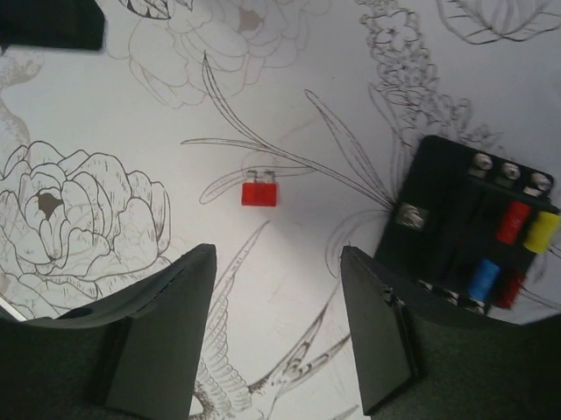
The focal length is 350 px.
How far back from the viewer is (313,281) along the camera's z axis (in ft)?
0.650

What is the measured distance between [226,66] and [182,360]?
0.469 feet

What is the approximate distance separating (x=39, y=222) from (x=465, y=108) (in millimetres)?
247

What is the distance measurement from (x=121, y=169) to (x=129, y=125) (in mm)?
25

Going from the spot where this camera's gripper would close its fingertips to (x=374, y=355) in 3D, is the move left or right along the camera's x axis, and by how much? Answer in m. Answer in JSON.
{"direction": "right", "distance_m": 0.031}

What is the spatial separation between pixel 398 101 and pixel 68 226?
19.9 cm

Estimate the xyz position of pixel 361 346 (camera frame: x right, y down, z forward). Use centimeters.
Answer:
(2.5, 4.4, 11.1)

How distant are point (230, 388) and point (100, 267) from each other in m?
0.111

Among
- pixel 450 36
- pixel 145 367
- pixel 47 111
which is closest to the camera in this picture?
pixel 145 367

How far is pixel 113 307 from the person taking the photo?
78mm

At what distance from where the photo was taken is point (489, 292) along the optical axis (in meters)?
0.167

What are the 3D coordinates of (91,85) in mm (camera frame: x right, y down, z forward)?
(-104, -69, 185)

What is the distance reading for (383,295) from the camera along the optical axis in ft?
0.296

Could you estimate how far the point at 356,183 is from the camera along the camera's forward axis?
18.5 cm

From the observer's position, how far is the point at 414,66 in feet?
0.561

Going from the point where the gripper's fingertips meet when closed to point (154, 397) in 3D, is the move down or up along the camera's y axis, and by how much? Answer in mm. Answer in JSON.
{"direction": "down", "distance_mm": 25}

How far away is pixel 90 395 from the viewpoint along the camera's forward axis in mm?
57

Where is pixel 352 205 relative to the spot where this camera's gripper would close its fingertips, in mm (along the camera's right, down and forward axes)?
(43, -22, 39)

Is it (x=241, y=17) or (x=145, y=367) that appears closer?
(x=145, y=367)

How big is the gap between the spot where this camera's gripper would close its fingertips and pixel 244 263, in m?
0.054

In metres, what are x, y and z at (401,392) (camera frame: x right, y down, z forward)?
(0.026, 0.039, 0.074)

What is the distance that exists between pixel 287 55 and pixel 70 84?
11.9cm

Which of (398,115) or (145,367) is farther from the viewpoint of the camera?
(398,115)

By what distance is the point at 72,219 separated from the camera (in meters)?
0.202

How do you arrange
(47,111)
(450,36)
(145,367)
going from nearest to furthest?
(145,367)
(450,36)
(47,111)

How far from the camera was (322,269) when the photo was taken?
0.196 metres
